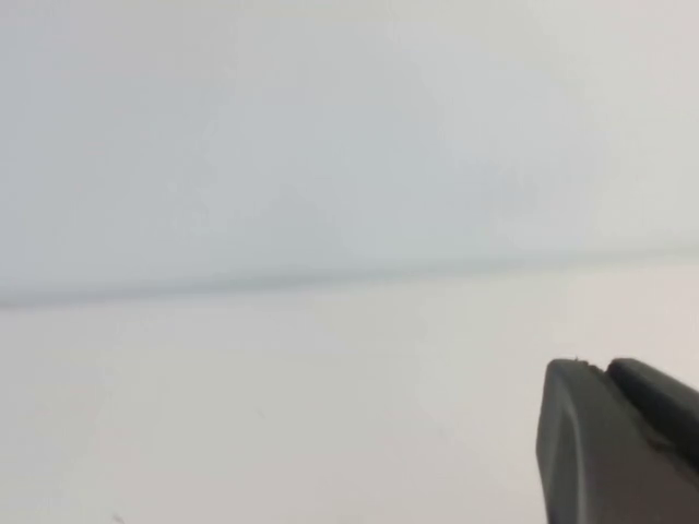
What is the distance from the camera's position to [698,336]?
24.80 inches

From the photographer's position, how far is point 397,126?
580 mm

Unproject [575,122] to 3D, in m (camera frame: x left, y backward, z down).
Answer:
(-0.210, -0.611, -0.141)

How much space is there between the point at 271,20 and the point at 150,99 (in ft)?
0.38

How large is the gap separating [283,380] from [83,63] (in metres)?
0.29

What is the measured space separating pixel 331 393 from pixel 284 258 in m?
0.16

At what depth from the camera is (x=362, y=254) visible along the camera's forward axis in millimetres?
653

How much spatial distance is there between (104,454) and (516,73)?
445 mm

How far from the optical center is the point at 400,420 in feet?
1.68

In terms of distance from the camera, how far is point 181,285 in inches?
24.98

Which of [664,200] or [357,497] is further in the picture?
[664,200]

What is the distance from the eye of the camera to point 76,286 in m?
0.62

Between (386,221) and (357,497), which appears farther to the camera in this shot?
(386,221)

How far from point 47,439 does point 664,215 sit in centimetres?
60.8

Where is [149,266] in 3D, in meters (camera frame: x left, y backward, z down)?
(0.183, -0.618, -0.009)

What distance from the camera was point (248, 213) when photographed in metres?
0.60

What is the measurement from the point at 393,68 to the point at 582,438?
1.666ft

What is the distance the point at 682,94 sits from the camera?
61.3 centimetres

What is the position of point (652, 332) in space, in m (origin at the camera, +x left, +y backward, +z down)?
(-0.290, -0.632, 0.053)

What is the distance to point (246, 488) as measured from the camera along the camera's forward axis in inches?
17.55
